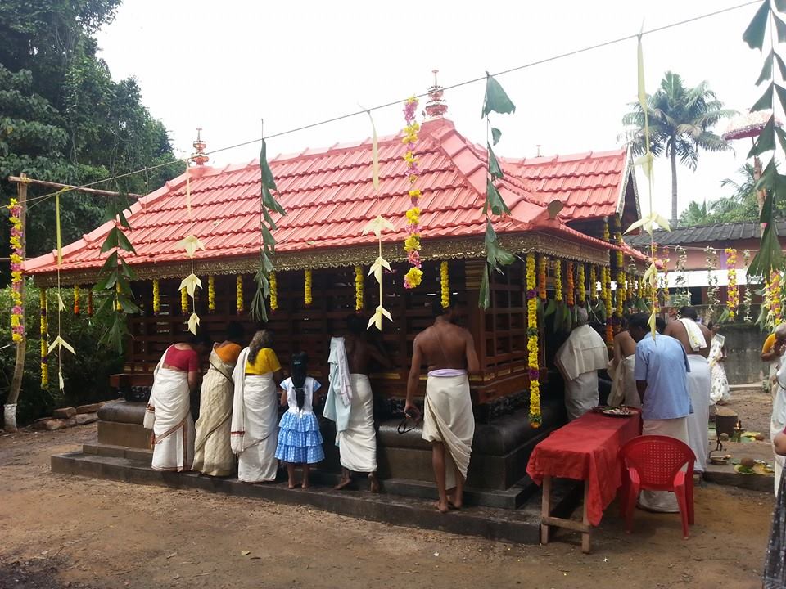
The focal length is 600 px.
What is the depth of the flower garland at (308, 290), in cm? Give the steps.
Opposite edges: (307, 269), (308, 306)
Physical size: about 38.7 cm
Size in pixels = sqrt((308 - 307)^2 + (306 - 269)^2) = 37 px
Distance = focal length * physical size / size in pixels = 600 * 38.7 / 37 = 627.6 cm
